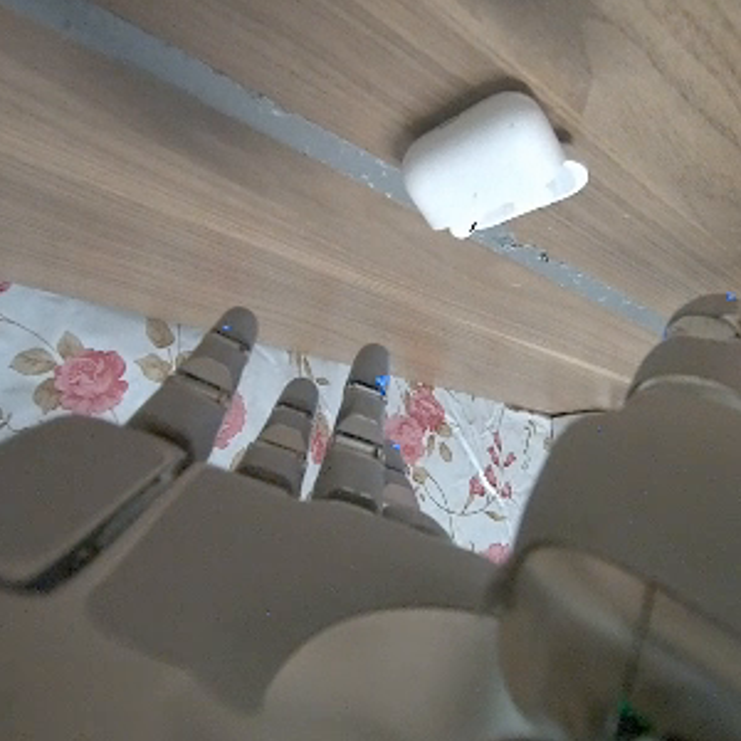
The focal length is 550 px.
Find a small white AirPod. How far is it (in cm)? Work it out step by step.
Position in the image: (485, 169)
Opposite edges: (420, 209), (555, 131)
Apparent size = sqrt((555 - 420)^2 + (209 - 131)^2) = 156 px
Physical size ≈ 5.4 cm
Distance = focal length * physical size / apparent size = 550 * 5.4 / 156 = 19.0 cm
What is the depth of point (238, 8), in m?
0.161
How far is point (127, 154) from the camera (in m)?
0.229
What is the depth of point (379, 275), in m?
0.337
